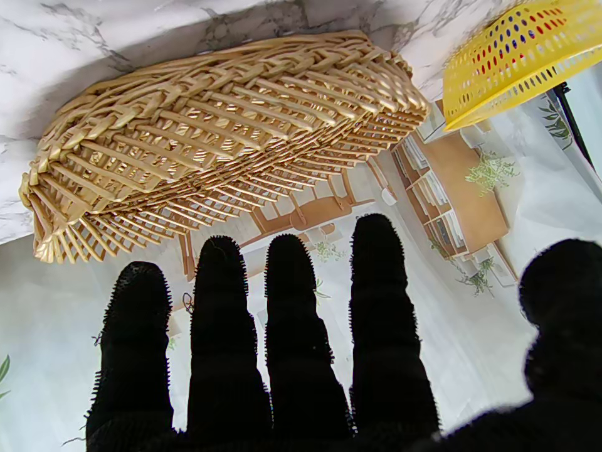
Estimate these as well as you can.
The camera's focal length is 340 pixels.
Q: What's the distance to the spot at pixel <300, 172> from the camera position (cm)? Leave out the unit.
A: 39.7
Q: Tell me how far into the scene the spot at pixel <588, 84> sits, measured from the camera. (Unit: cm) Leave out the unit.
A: 167.6
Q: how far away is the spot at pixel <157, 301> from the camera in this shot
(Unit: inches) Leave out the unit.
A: 4.3
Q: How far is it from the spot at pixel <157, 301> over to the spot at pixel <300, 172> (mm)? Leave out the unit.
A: 303
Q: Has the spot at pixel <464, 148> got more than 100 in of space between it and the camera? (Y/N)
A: N
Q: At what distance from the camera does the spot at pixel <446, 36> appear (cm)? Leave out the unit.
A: 32.4
